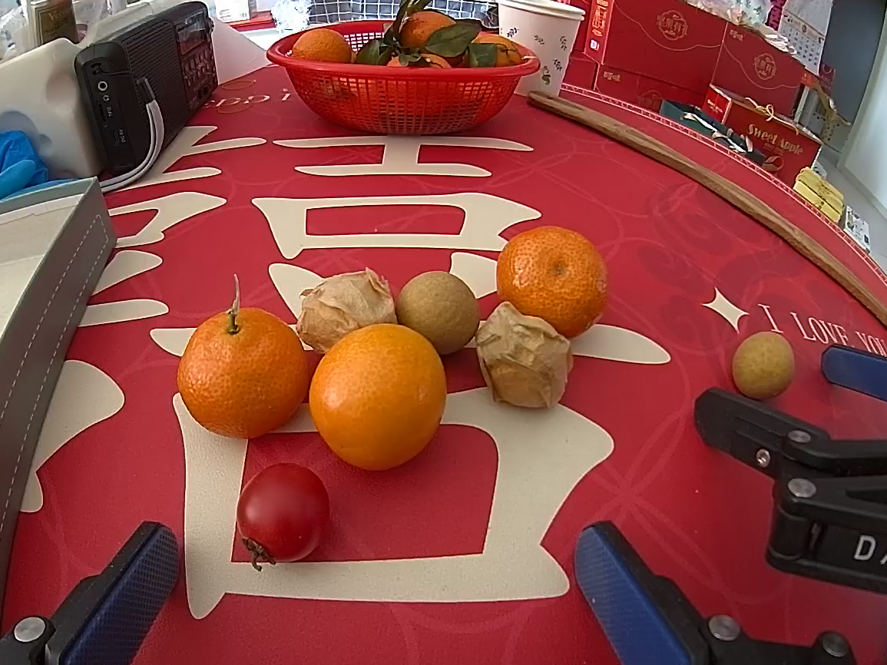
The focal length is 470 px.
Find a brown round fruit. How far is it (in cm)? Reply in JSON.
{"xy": [438, 313], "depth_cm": 13.1}
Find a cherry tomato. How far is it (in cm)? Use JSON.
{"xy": [282, 513], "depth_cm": 10.1}
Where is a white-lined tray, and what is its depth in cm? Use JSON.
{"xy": [19, 392], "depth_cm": 11.6}
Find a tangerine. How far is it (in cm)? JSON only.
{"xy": [553, 281], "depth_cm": 13.1}
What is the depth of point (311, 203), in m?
0.20
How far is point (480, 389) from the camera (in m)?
0.14
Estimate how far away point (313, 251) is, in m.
0.18
